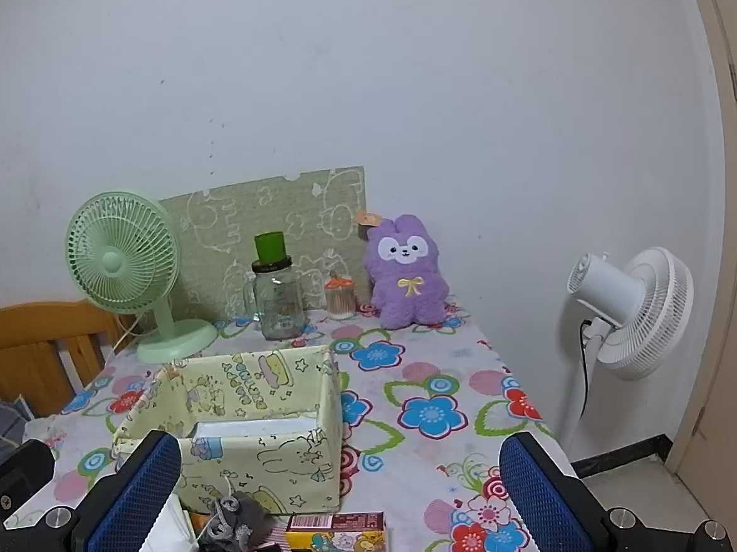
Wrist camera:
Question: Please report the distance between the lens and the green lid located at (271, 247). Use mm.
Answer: 638 millimeters

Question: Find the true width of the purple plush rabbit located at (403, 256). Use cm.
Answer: 12.0 centimeters

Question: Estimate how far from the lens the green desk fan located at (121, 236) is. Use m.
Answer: 0.530 meters

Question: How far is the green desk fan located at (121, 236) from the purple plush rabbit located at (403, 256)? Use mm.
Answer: 479 millimeters

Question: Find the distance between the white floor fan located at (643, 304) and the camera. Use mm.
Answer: 579 millimeters

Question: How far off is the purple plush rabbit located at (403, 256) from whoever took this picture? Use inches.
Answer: 26.3 inches

